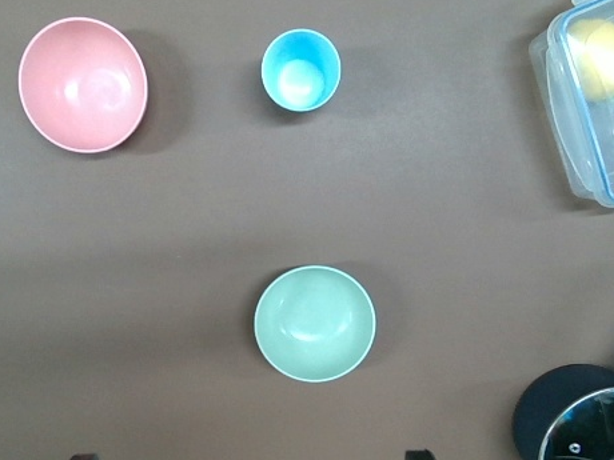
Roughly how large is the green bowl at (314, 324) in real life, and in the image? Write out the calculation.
Actual span ~ 13.8 cm
Edges: (262, 297), (368, 350)
Span in pixels = sqrt((368 - 262)**2 + (350 - 297)**2) = 119 px
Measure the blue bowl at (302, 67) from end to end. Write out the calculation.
Actual span ~ 8.2 cm
Edges: (300, 30), (300, 111)
Span in pixels = 111 - 30 = 81 px
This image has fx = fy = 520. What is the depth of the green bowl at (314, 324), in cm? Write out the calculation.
Distance = focal length * actual span / span in pixels = 520 * 13.8 / 119 = 60.3 cm
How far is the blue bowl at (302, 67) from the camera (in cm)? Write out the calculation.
Distance = focal length * actual span / span in pixels = 520 * 8.2 / 81 = 52.6 cm
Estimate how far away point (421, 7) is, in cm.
55.0
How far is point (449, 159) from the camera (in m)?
0.583
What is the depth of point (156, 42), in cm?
56.5
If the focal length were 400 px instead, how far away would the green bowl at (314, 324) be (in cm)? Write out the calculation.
Distance = focal length * actual span / span in pixels = 400 * 13.8 / 119 = 46.4 cm
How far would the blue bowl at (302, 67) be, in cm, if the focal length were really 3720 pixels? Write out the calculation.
Distance = focal length * actual span / span in pixels = 3720 * 8.2 / 81 = 376.6 cm
